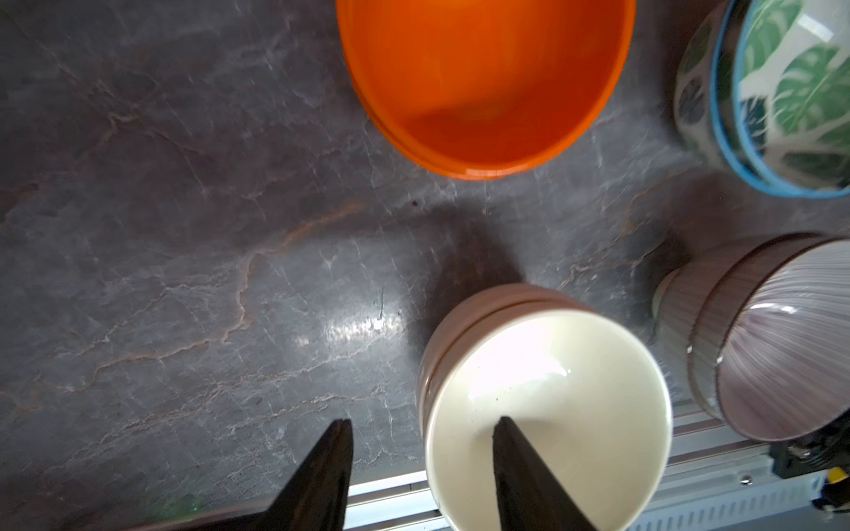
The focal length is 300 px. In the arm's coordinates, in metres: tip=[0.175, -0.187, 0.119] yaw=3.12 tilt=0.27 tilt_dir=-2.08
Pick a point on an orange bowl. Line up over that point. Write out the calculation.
Orange bowl: pixel (483, 82)
Where the gripper would land: (401, 302)
Offset right in the image ≈ 0.045 m
Offset up in the image ≈ 0.123 m
Image right, in the arm's axes = (cos(yaw), sin(yaw)) = (cos(3.12), sin(3.12)) = (-1.000, 0.022)
Image up, in the arm's axes = (-sin(yaw), cos(yaw)) = (-0.022, -1.000)
Move = offset right × image right + offset up × image up = 0.045 × (-1.000, 0.022) + 0.123 × (-0.022, -1.000) = (-0.048, -0.122) m
New position = tip + move = (0.175, -0.187) + (-0.048, -0.122) = (0.127, -0.309) m
Length of the move = √((-0.048)² + (-0.122)²) = 0.131 m
Lined up already (within 0.02 m)? 0.131 ≥ 0.02, so no
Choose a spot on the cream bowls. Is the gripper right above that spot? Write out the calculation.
Cream bowls: pixel (551, 377)
Where the gripper would land: (401, 302)
Offset right in the image ≈ 0.087 m
Offset up in the image ≈ -0.033 m
Image right, in the arm's axes = (cos(yaw), sin(yaw)) = (cos(3.12), sin(3.12)) = (-1.000, 0.022)
Image up, in the arm's axes = (-sin(yaw), cos(yaw)) = (-0.022, -1.000)
Move = offset right × image right + offset up × image up = 0.087 × (-1.000, 0.022) + (-0.033) × (-0.022, -1.000) = (-0.086, 0.035) m
New position = tip + move = (0.175, -0.187) + (-0.086, 0.035) = (0.089, -0.152) m
Length of the move = √((-0.086)² + 0.035²) = 0.093 m
Lined up (within 0.02 m)? 0.093 ≥ 0.02, so no
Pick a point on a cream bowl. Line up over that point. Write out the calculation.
Cream bowl: pixel (547, 405)
Where the gripper would land: (401, 302)
Offset right in the image ≈ 0.086 m
Offset up in the image ≈ -0.050 m
Image right, in the arm's axes = (cos(yaw), sin(yaw)) = (cos(3.12), sin(3.12)) = (-1.000, 0.022)
Image up, in the arm's axes = (-sin(yaw), cos(yaw)) = (-0.022, -1.000)
Move = offset right × image right + offset up × image up = 0.086 × (-1.000, 0.022) + (-0.050) × (-0.022, -1.000) = (-0.085, 0.052) m
New position = tip + move = (0.175, -0.187) + (-0.085, 0.052) = (0.090, -0.135) m
Length of the move = √((-0.085)² + 0.052²) = 0.100 m
Lined up already (within 0.02 m)? 0.100 ≥ 0.02, so no
